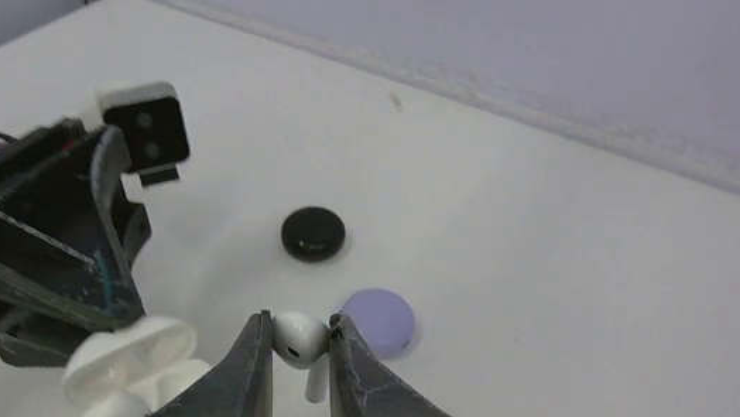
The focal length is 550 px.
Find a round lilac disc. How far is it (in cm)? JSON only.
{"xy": [382, 315], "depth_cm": 35.5}
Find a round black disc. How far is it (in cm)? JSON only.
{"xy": [312, 231], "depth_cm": 41.2}
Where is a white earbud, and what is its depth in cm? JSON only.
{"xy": [300, 334], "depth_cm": 13.2}
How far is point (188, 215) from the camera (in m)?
0.448
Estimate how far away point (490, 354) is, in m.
0.359
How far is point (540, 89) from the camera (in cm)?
51.0
